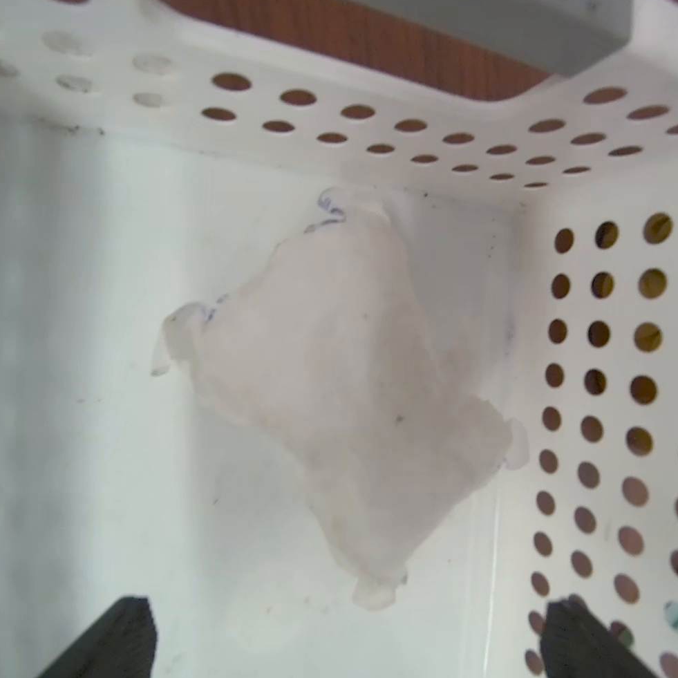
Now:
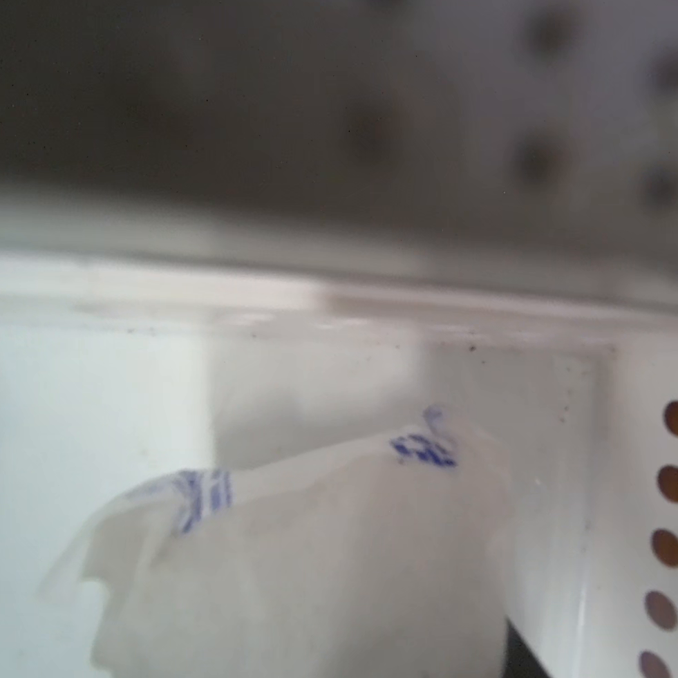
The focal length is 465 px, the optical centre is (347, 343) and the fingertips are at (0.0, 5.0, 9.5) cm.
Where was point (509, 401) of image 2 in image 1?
[446, 234]
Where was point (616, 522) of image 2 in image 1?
[527, 327]
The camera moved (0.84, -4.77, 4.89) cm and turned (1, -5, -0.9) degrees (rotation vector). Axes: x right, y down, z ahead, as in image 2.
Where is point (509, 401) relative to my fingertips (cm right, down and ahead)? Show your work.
In image 1: (446, 234)
Lens distortion: small, but non-square pixels can throw off triangulation
Estimated depth ≈ 12.0 cm
Right of the camera = (x - centre x) * depth / focal length = (509 - 347) * 12.0 / 465 = 4.2 cm
Down from the camera = (y - centre y) * depth / focal length = (401 - 343) * 12.0 / 465 = 1.5 cm
From the fingertips = (right, down, depth) - fingertips = (4.2, 1.5, 12.0) - (0.0, 5.0, 9.5) = (4.2, -3.5, 2.5) cm
Would closing now pinch that exact spot? no
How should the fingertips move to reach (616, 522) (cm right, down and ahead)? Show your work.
In image 1: (527, 327)
Lens distortion: small
Corrected for the turn = (527, 327) rotated by (-1, 5, 0.9) degrees = (576, 338)
Parallax in y = 338 - 522 = -184 px
Pixels from centre = 338 - 343 = -5 px
Depth = (focal length * move down - pixels from centre * move ahead) / parallax = (465 * (-4.77) - (-5) * 4.89) / (-184) = (-2218.05 - (-24.45)) / (-184) = -2193.6 / (-184) = 11.9 cm
Right of the camera ≈ 6.8 cm
Down from the camera ≈ 4.3 cm
From the fingertips = (right, down, depth) - fingertips = (6.8, 4.3, 11.9) - (0.0, 5.0, 9.5) = (6.8, -0.7, 2.4) cm
Would closing now pinch that exact spot? no
